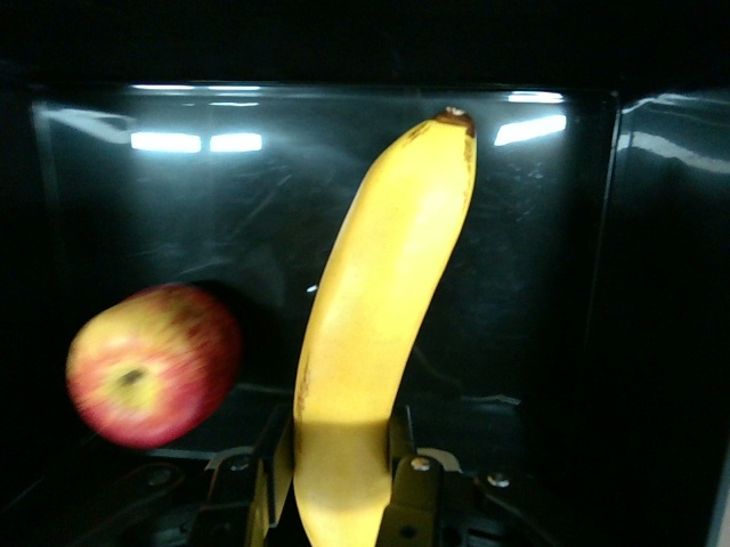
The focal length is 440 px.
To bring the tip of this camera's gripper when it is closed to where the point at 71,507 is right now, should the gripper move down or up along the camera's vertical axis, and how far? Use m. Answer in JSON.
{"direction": "down", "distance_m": 0.061}

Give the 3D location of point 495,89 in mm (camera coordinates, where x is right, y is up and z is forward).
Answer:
(59, 88, 206)

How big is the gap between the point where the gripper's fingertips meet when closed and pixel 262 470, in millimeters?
51

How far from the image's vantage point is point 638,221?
18.9 cm

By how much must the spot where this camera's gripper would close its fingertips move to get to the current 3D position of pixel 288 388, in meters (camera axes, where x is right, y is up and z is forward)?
(-0.035, 0.001, 0.084)

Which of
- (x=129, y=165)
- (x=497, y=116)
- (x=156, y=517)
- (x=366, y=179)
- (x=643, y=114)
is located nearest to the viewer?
(x=156, y=517)

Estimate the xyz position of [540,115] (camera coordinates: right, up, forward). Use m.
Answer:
(0.081, 0.077, 0.207)

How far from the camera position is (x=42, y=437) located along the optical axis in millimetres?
240

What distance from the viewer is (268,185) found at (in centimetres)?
22.8

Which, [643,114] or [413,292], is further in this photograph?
[643,114]

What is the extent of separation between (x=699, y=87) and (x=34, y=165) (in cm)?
29.9

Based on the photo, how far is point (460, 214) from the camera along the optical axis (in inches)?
4.98

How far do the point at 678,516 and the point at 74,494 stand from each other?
0.950 ft

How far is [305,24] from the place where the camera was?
0.477ft

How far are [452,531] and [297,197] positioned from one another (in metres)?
0.17

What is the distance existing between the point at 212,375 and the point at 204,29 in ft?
0.46

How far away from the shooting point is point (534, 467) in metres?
0.25

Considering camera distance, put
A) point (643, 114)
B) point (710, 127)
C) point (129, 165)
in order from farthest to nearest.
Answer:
point (129, 165), point (643, 114), point (710, 127)

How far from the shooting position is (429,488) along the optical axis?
4.24 inches

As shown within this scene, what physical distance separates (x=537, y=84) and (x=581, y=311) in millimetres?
113

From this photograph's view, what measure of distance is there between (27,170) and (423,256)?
22.0 centimetres

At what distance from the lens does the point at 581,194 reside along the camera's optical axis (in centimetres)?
21.4

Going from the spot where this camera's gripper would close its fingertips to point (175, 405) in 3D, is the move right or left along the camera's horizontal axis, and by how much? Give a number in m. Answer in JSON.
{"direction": "left", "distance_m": 0.074}

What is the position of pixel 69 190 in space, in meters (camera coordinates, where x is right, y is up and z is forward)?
(-0.161, 0.047, 0.235)

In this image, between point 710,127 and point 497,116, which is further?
point 497,116

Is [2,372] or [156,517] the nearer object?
[156,517]

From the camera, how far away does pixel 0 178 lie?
8.30 inches
